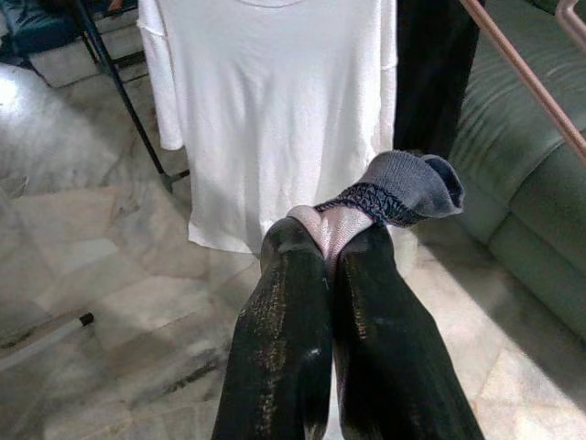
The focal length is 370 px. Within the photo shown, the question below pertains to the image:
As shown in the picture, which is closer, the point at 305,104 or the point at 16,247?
the point at 305,104

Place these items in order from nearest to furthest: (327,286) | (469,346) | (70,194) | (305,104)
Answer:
(327,286), (305,104), (469,346), (70,194)

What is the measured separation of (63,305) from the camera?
3.043 feet

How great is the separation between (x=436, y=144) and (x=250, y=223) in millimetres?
457

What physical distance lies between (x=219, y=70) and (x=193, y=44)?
0.189 ft

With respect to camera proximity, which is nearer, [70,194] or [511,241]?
[511,241]

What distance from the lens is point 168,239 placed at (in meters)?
1.032

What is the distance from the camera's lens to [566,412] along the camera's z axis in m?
0.763

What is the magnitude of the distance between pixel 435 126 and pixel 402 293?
0.785 m

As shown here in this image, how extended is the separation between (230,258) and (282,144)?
404 millimetres

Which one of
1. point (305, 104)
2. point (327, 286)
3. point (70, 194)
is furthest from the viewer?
point (70, 194)

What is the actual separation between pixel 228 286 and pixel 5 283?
1.921ft

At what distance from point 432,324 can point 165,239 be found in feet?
3.423

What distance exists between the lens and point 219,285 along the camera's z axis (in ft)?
3.111

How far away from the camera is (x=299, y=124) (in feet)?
2.215

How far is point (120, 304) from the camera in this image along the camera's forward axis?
926 millimetres

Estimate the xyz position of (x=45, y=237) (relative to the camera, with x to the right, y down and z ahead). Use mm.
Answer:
(-706, 49, 1045)

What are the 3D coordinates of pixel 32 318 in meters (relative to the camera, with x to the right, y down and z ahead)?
(-0.647, 0.241, 0.912)

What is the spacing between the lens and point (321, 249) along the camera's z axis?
0.254 ft

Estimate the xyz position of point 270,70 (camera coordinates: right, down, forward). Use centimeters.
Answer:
(-4.2, -25.0, 61.9)

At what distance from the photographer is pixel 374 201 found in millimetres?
84

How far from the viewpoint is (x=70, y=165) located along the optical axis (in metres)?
1.217
